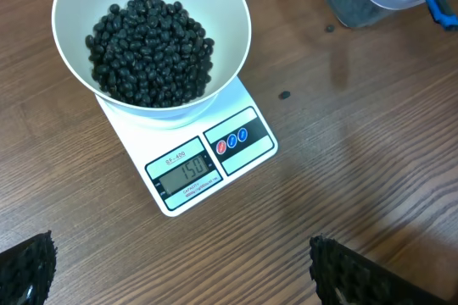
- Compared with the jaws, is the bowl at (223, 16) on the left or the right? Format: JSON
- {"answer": "right"}
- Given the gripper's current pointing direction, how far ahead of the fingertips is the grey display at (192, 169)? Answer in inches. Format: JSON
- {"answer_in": 7}
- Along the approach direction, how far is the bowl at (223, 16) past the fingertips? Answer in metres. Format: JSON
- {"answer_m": 0.24}
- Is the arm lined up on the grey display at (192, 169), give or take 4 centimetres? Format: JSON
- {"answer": false}
